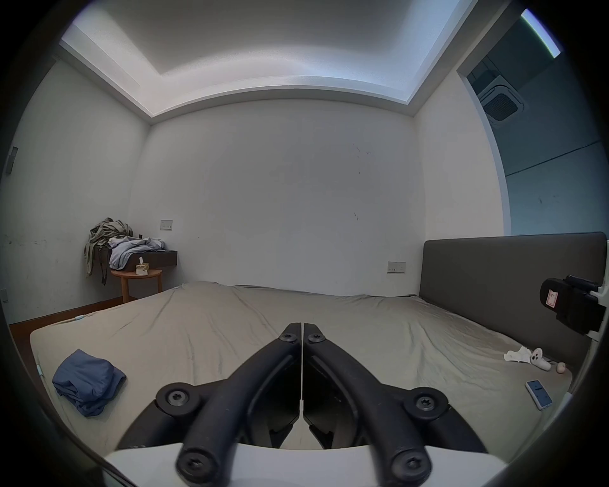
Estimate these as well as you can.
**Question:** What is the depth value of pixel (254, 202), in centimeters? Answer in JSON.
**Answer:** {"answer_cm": 146.1}

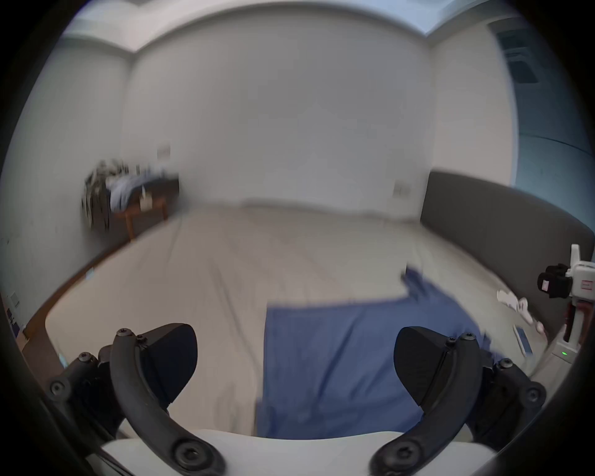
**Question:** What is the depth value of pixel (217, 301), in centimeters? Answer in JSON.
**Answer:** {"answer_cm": 45.4}

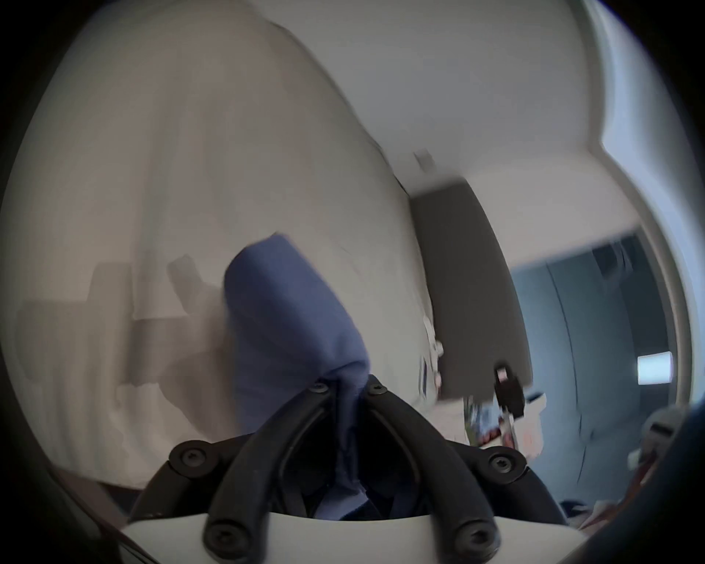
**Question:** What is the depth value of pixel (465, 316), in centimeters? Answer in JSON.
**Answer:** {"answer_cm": 99.2}

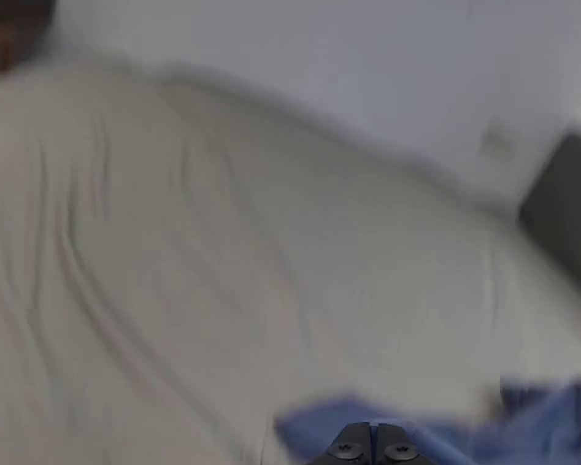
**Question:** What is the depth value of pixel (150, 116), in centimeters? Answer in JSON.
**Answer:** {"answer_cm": 87.5}

